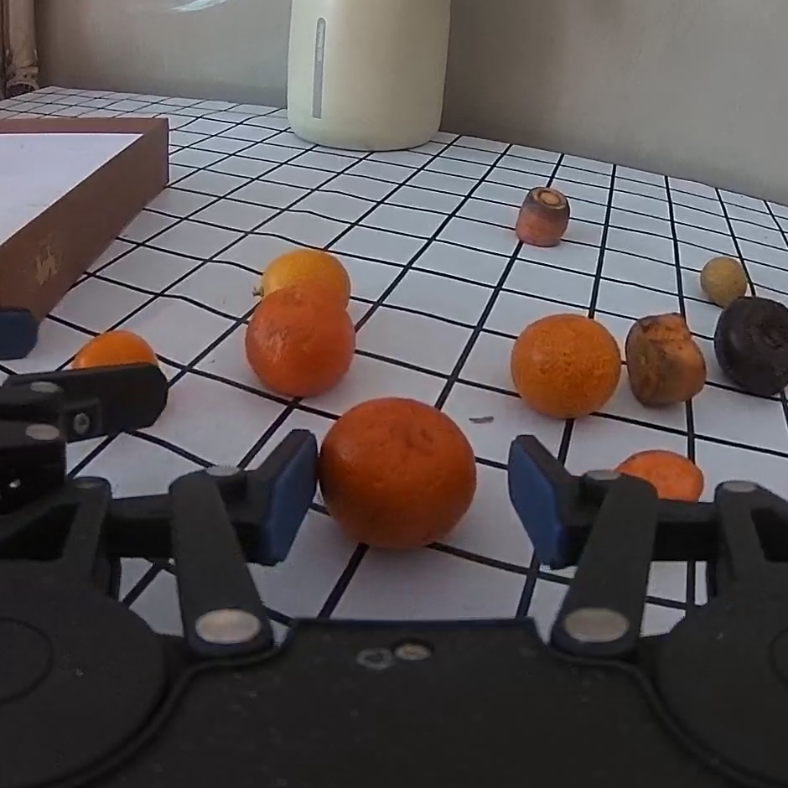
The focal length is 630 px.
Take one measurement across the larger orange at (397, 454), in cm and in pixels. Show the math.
Real span: about 4.0 cm
Edge pixels: (397, 397), (397, 548)
Span in the image = 548 - 397 = 151 px
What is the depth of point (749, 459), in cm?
20.3
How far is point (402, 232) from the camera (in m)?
0.35
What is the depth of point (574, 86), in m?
0.54
